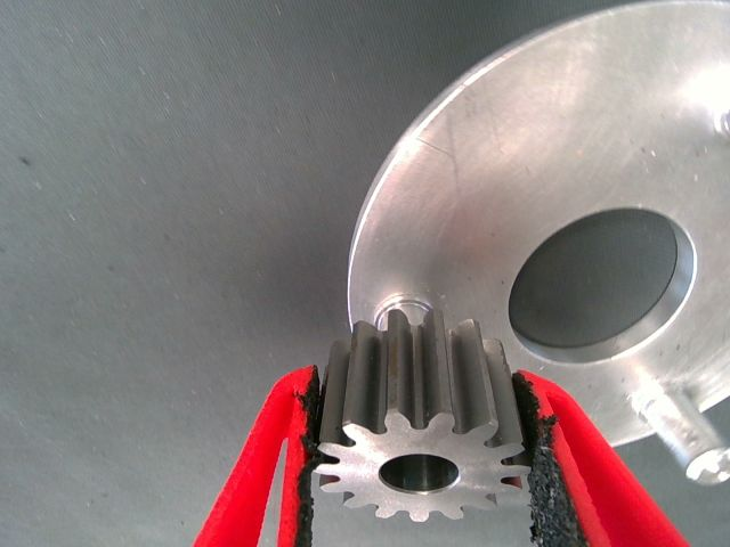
Operator: is there a carrier pin here
Reply YES or NO.
Robot: YES
Operator: At what distance from the camera does the surface at (x=135, y=190) appear? In cm, please.
Robot: 10.4 centimeters
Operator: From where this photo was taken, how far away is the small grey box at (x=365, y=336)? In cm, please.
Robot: Small grey box not visible
Operator: Looking at this photo, what's the depth of the surface at (x=7, y=284)? In cm, please.
Robot: 11.6 centimeters
